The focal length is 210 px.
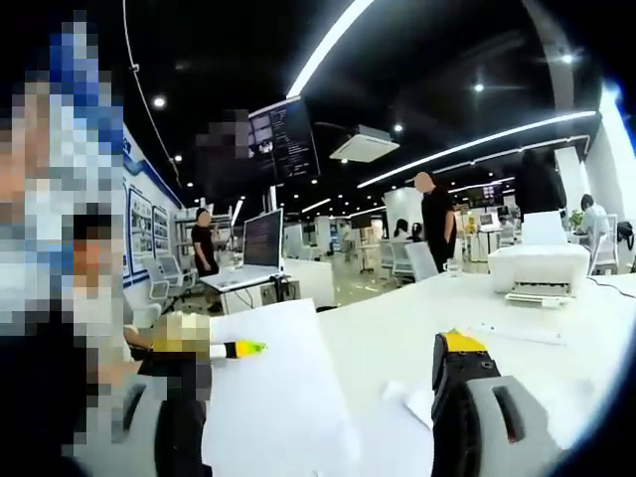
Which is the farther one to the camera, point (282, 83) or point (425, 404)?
point (282, 83)

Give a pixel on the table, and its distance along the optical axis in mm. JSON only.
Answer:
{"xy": [397, 337], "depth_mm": 444}

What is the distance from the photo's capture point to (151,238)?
2514 millimetres

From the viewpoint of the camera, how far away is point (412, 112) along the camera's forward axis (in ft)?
8.589

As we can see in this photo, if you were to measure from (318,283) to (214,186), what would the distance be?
1563 mm

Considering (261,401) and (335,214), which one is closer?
(261,401)

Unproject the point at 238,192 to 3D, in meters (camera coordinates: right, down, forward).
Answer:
(-0.361, -0.222, 0.883)

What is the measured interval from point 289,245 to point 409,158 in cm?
340.2

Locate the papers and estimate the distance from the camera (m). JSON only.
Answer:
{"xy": [272, 397], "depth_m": 0.244}

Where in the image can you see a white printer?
(542, 266)

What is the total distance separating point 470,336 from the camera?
1.139 feet

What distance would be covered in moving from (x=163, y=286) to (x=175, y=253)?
2017 millimetres

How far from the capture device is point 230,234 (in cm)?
453.5

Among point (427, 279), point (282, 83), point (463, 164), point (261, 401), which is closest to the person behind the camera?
point (261, 401)

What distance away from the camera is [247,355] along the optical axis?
28.9 cm

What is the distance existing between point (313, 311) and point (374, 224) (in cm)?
531.5

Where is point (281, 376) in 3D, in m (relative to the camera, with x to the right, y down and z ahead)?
(-0.057, 0.208, 0.270)

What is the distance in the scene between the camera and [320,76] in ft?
6.246

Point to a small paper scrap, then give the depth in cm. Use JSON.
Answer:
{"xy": [409, 397], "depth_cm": 22.8}

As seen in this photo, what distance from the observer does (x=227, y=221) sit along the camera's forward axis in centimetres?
454.4

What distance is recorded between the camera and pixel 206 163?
2.884 ft
